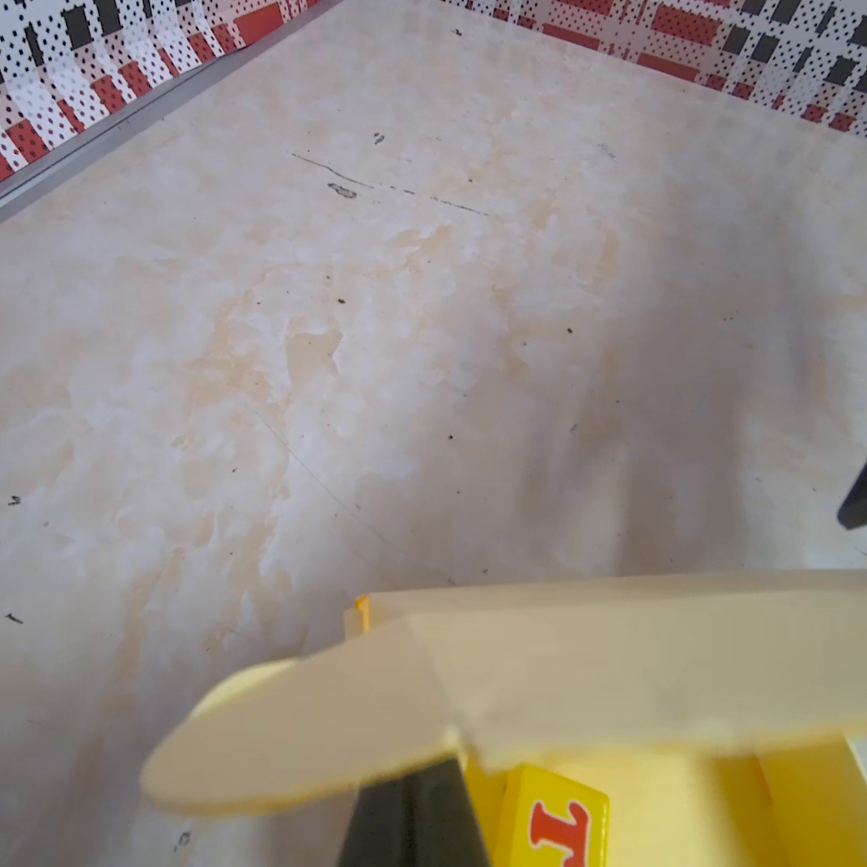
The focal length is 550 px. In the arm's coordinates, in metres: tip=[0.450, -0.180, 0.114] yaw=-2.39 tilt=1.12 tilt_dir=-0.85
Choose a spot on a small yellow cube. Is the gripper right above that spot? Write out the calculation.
Small yellow cube: pixel (549, 849)
Going straight down, the gripper lands at: (384, 828)
Gap right in the image ≈ 0.046 m
Gap up in the image ≈ -0.006 m
Image right, in the arm's axes = (cos(yaw), sin(yaw)) = (cos(-2.39), sin(-2.39)) = (-0.731, -0.683)
Image up, in the arm's axes = (-sin(yaw), cos(yaw)) = (0.683, -0.731)
Move = gap right × image right + gap up × image up = 0.046 × (-0.731, -0.683) + (-0.006) × (0.683, -0.731) = (-0.038, -0.027) m
Goal = tip + move = (0.450, -0.180) + (-0.038, -0.027) = (0.412, -0.207) m
Distance to move = √((-0.038)² + (-0.027)²) = 0.047 m
Lined up (within 0.02 m)? 0.047 ≥ 0.02, so no
